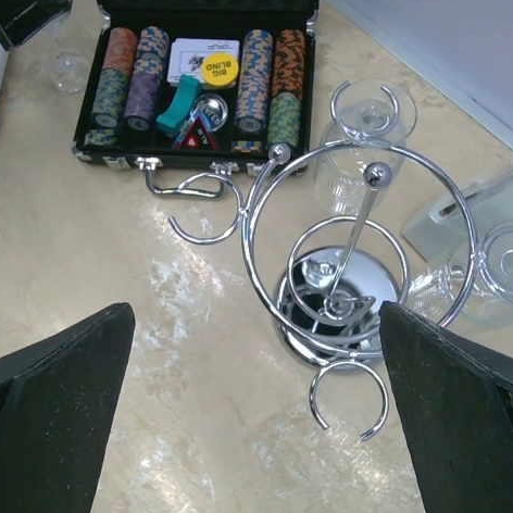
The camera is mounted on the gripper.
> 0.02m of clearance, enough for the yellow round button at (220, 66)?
Nope.
